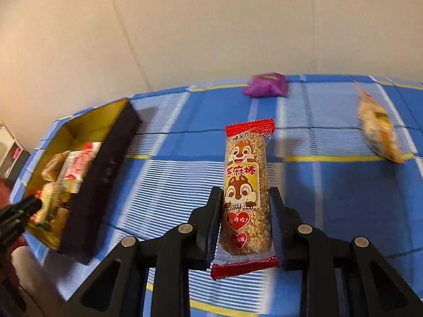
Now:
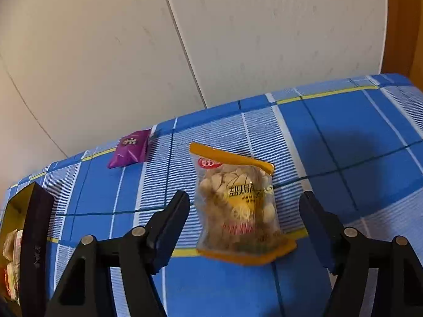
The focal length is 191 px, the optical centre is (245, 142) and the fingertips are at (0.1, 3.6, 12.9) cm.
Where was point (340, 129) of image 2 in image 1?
[418, 109]
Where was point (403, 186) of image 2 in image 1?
out of view
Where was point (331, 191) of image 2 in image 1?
[418, 138]
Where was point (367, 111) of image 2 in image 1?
out of view
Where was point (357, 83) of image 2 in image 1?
out of view
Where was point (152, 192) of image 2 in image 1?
[296, 117]
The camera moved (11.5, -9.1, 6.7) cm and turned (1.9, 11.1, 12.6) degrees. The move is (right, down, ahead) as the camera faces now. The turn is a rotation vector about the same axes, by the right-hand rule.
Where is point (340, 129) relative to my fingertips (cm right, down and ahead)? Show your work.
In image 1: (418, 109)
Lens distortion: too large to triangulate
Depth by eye ≈ 20.2 cm
Right of the camera ≈ 11.1 cm
Down from the camera ≈ -1.5 cm
From the fingertips = (right, down, depth) - fingertips = (11.1, -1.5, 20.2) - (0.1, 3.6, 12.9) = (11.0, -5.1, 7.3) cm
Between the fingers? no
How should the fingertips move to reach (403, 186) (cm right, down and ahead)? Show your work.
In image 1: out of view, so can't triangulate
Depth by eye ≈ 13.9 cm
Right of the camera ≈ 16.0 cm
Down from the camera ≈ 4.3 cm
From the fingertips = (right, down, depth) - fingertips = (16.0, 4.3, 13.9) - (0.1, 3.6, 12.9) = (15.9, 0.7, 1.0) cm
Between the fingers? no
